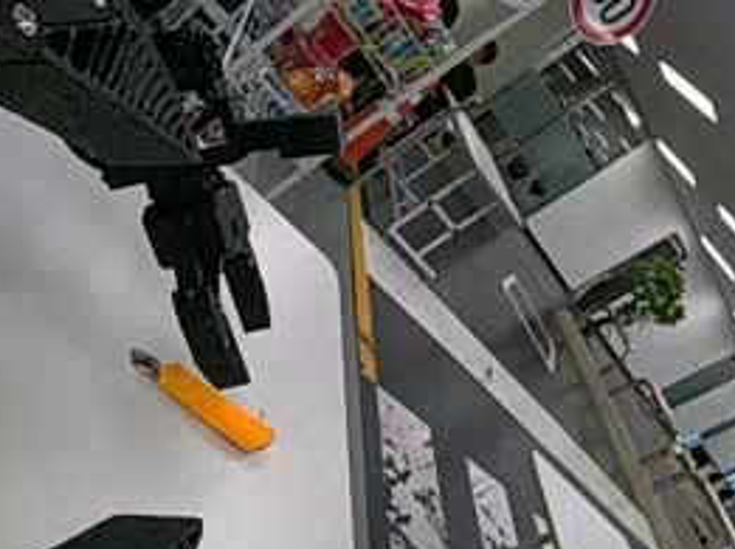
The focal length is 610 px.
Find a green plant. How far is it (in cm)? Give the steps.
Pixel: (654, 305)
Endpoints: (650, 260), (650, 319)
Size in pixels = 319 - 260 = 59 px
Physical size ≈ 76.2 cm
Distance from the camera = focal length * physical size / size in pixels = 610 * 76.2 / 59 = 787.8 cm
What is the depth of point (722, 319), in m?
8.198
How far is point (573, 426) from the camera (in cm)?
559.9
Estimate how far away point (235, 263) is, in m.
0.513
